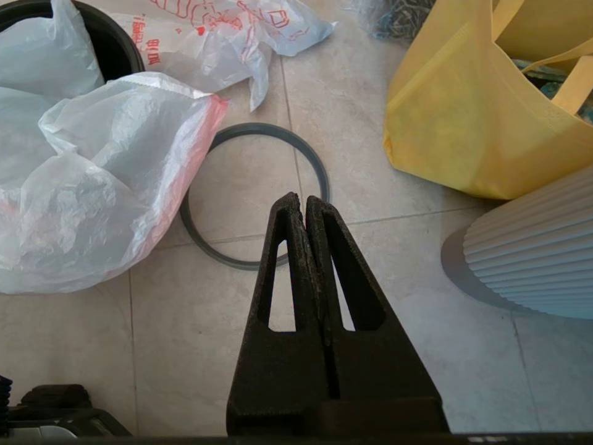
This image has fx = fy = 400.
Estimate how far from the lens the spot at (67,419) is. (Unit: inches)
14.5 in

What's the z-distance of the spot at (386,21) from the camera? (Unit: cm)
71.7 cm

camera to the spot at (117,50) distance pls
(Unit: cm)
48.2 cm

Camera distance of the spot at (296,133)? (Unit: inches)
27.9 in

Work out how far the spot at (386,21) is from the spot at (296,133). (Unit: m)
0.259 m

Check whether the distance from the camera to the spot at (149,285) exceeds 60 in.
no

